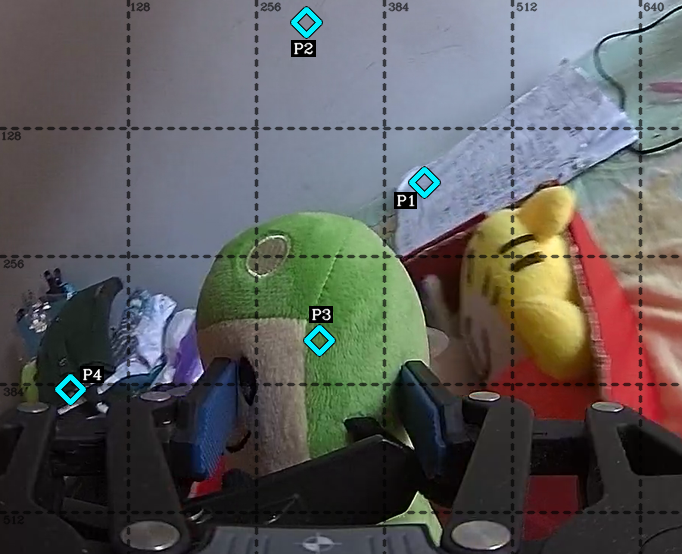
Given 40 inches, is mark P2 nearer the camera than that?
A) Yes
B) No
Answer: A
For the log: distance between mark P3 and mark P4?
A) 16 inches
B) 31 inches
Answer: B
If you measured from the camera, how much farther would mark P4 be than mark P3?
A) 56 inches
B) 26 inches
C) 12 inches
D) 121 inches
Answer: B
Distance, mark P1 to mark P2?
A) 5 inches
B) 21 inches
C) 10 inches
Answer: C
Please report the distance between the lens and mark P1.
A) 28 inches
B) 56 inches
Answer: A
